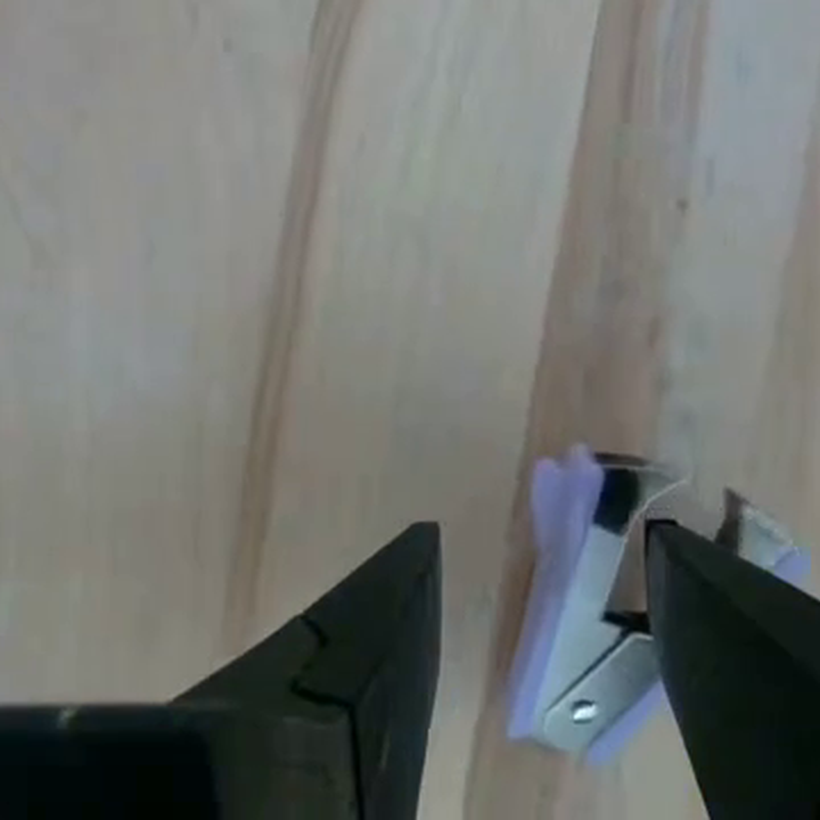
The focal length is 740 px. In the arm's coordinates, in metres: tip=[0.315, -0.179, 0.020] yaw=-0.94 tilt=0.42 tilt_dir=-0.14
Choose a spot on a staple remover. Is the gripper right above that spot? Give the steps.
Staple remover: pixel (584, 613)
Spot straight below the gripper: (489, 517)
Gap right in the image ≈ 0.012 m
Gap up in the image ≈ -0.015 m
Image right, in the arm's axes = (cos(yaw), sin(yaw)) = (cos(-0.94), sin(-0.94)) = (0.590, -0.808)
Image up, in the arm's axes = (-sin(yaw), cos(yaw)) = (0.808, 0.590)
Move = gap right × image right + gap up × image up = 0.012 × (0.590, -0.808) + (-0.015) × (0.808, 0.590) = (-0.005, -0.019) m
Target = tip + move = (0.315, -0.179) + (-0.005, -0.019) = (0.310, -0.198) m
Length of the move = √((-0.005)² + (-0.019)²) = 0.01965 m
Lined up (within 0.02 m)? 0.01965 < 0.02, so yes
